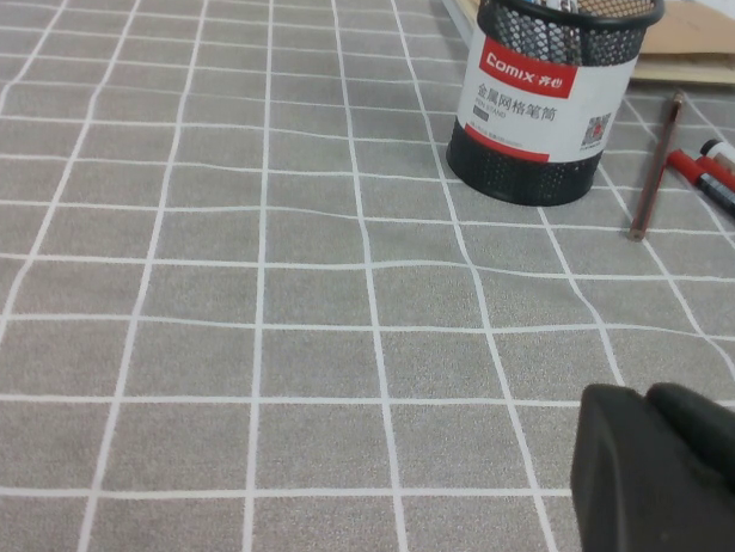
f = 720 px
the point at [427, 97] vs the point at [245, 483], which is further away
The point at [427, 97] is the farther one.
What's the distance to the point at [232, 269] from the camera position?
The camera is 12.7 in from the point at [232, 269].
Give me the depth of the point at [73, 172].
That's 14.9 in.
depth check: the point at [173, 470] beyond the point at [195, 356]? (Y/N)
N.
